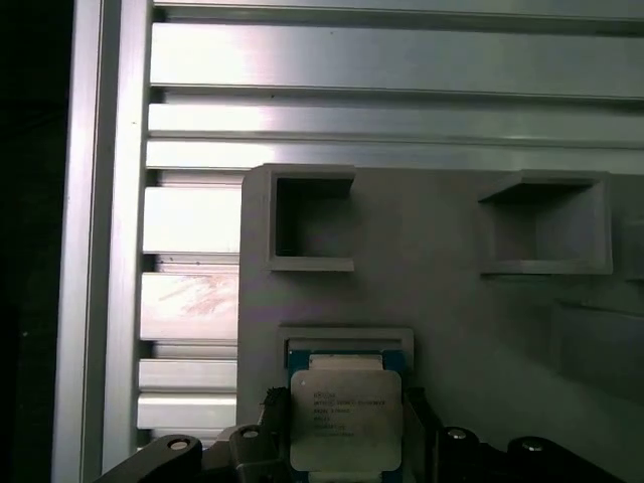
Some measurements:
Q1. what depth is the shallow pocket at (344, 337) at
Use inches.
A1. Approximately 6.6 inches.

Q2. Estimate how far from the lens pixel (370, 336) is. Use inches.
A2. Maybe 6.6 inches.

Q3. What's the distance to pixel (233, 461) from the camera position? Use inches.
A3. That's 3.9 inches.

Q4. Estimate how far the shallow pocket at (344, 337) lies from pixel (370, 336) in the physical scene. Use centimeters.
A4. 1.1 centimeters

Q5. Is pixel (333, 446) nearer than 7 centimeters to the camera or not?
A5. No.

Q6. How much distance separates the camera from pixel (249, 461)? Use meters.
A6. Its depth is about 0.095 meters.

